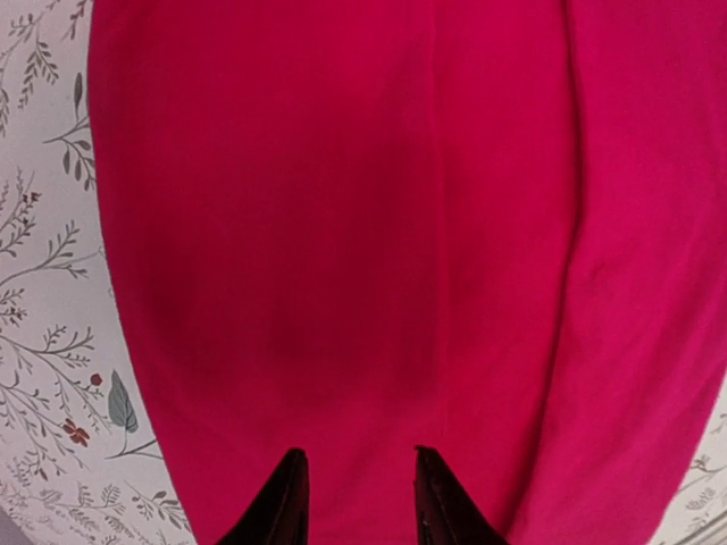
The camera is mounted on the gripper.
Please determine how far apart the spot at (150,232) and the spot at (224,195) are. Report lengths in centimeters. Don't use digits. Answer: three centimetres
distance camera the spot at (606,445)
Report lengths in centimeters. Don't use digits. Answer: twelve centimetres
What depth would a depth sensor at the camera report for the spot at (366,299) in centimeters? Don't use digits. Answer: twelve centimetres
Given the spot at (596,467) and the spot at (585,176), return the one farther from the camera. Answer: the spot at (596,467)
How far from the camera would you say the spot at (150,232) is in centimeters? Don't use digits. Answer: twelve centimetres
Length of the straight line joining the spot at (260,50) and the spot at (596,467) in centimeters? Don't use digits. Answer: twenty centimetres
